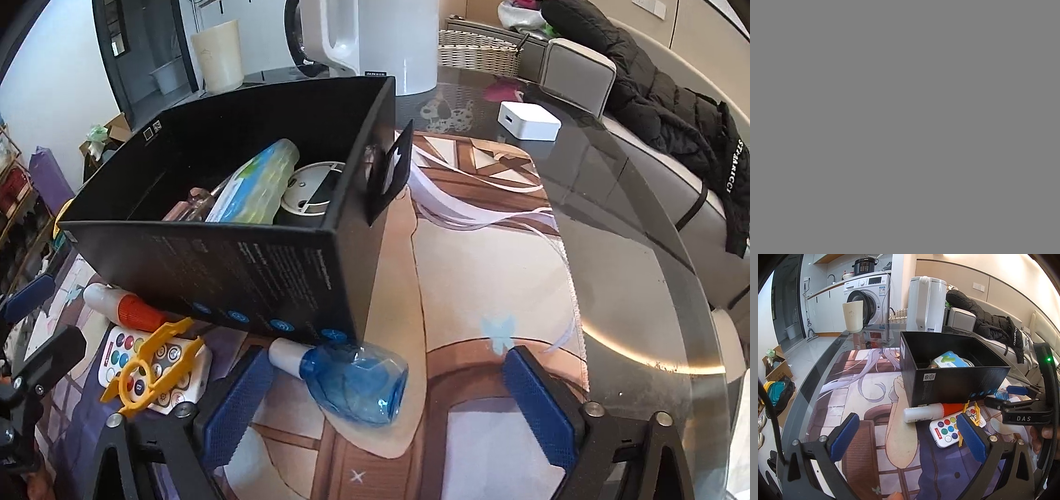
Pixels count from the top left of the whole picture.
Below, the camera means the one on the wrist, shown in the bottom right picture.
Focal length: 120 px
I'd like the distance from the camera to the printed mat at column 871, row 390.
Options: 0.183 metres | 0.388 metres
0.183 metres
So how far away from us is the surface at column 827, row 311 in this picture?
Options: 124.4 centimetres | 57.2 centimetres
124.4 centimetres
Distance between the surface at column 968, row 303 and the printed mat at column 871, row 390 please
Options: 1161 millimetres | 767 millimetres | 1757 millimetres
1161 millimetres
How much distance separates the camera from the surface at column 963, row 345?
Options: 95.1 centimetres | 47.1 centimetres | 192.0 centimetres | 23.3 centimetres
23.3 centimetres
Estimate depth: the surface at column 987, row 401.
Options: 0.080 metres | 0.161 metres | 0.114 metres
0.161 metres
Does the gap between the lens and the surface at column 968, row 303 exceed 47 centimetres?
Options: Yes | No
Yes
